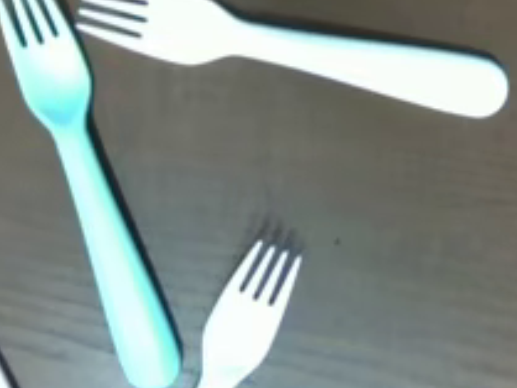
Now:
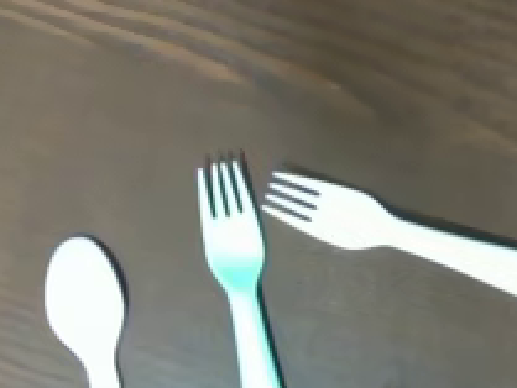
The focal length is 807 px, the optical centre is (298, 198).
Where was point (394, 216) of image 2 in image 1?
[240, 20]
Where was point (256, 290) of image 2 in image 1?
[86, 126]
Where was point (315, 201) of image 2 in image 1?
[143, 12]
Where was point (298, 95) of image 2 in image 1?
out of view
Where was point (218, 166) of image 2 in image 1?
out of view
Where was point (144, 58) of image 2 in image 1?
out of view
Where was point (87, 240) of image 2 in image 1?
out of view
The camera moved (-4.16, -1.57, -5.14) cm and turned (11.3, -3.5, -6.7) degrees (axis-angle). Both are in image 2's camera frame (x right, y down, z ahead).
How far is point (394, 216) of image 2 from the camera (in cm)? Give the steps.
Match in image 1: (240, 20)
Lens distortion: small
Without the rotation = (240, 20) rotated by (-11.3, 3.5, 6.7) degrees = (302, 179)
Disparity in x = 302 - 394 = -92 px
Pixels from centre = 302 - 298 = 4 px
Depth = (focal length * move right - pixels from centre * move ahead) / disparity = (807 * (-4.16) - 4 * (-5.14)) / (-92) = (-3357.12 - (-20.56)) / (-92) = -3336.56 / (-92) = 36.3 cm
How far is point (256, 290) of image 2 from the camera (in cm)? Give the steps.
Match in image 1: (86, 126)
Lens distortion: small
Without the rotation = (86, 126) rotated by (-11.3, 3.5, 6.7) degrees = (139, 264)
Disparity in x = 139 - 256 = -117 px
Pixels from centre = 139 - 298 = -159 px
Depth = (focal length * move right - pixels from centre * move ahead) / disparity = (807 * (-4.16) - (-159) * (-5.14)) / (-117) = (-3357.12 - 817.26) / (-117) = -4174.38 / (-117) = 35.7 cm
